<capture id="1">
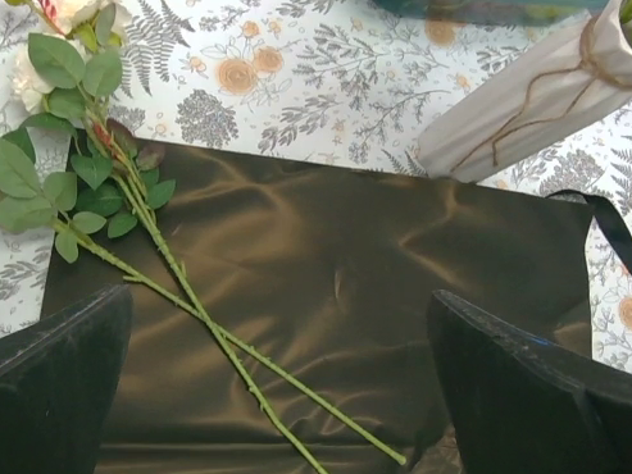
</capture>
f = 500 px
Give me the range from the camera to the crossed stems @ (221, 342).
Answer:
43.5 cm
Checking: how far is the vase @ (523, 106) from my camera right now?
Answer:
40.9 cm
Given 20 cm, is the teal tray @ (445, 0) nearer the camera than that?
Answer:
No
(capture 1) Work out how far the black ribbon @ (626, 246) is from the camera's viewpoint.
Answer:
62.9 cm
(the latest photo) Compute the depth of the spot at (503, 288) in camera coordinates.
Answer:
55.2 cm
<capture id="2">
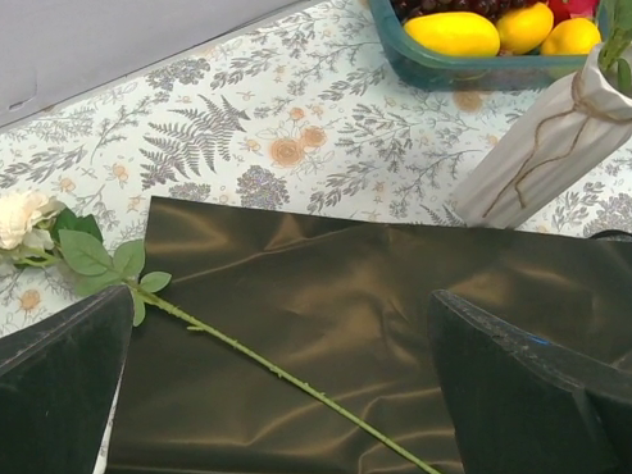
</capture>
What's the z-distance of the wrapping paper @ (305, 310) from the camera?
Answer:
52.4 cm
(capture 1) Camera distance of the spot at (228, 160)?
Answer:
47.8 cm
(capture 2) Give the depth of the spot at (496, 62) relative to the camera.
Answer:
60.3 cm
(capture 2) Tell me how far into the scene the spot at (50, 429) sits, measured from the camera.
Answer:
9.6 cm
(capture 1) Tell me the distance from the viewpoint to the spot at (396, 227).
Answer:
52.2 cm
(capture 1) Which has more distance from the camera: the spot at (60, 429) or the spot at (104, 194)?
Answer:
The spot at (104, 194)
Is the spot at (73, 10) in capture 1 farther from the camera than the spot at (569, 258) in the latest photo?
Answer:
No
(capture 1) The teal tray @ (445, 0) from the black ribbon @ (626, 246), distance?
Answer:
36.4 cm
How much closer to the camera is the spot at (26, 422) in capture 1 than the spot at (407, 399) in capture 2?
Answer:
42.0 cm
